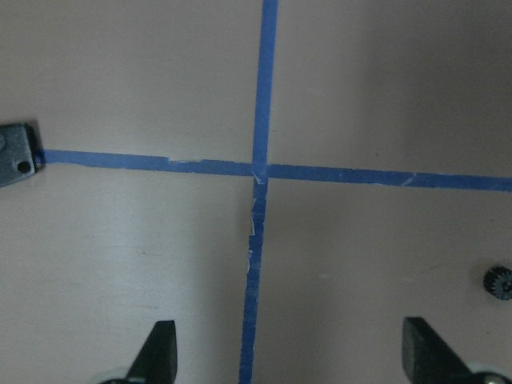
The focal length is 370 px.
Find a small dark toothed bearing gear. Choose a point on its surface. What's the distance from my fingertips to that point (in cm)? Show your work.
Where the fingertips would meet: pixel (286, 326), depth ≈ 16.0 cm
Small dark toothed bearing gear: pixel (498, 276), depth ≈ 26.3 cm
Forward = object depth - fingertip depth = 26.3 - 16.0 = 10.3 cm
Right of the fingertips ≈ 15.9 cm
Down from the fingertips ≈ 0.2 cm
Total distance = √(forward² + right² + down²) = √(10.3² + 15.9² + 0.2²) = 18.9 cm
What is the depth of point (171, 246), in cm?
26.4
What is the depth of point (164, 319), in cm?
27.2
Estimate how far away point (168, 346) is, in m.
0.133
